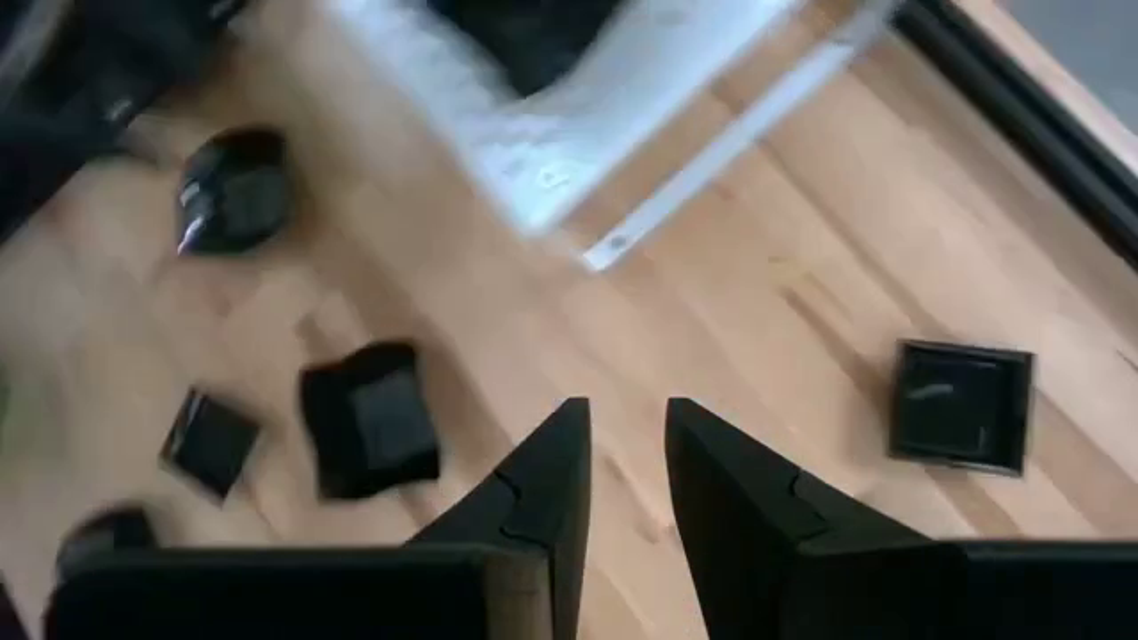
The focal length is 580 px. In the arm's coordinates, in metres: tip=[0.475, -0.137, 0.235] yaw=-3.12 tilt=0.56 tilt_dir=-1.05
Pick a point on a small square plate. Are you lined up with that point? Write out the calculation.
Small square plate: at (962, 408)
Spot straight below the gripper: (715, 399)
Offset right in the picture ≈ 0.123 m
Offset up in the picture ≈ -0.004 m
Picture right, in the arm's axes = (cos(yaw), sin(yaw)) = (cos(-3.12), sin(-3.12)) = (-1.000, -0.022)
Picture up, in the arm's axes = (-sin(yaw), cos(yaw)) = (0.022, -1.000)
Move = offset right × picture right + offset up × picture up = 0.123 × (-1.000, -0.022) + (-0.004) × (0.022, -1.000) = (-0.123, 0.001) m
Target = tip + move = (0.475, -0.137) + (-0.123, 0.001) = (0.352, -0.136) m
Length of the move = √((-0.123)² + 0.001²) = 0.123 m
Lined up (within 0.02 m)? 0.123 ≥ 0.02, so no
